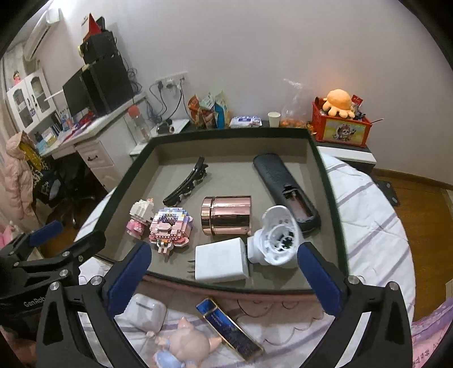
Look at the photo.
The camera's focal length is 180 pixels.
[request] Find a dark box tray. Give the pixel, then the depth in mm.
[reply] column 317, row 159, 203 mm
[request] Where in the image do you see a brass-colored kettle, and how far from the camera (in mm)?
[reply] This photo doesn't show any brass-colored kettle.
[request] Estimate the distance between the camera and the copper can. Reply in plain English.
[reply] Maybe 178 mm.
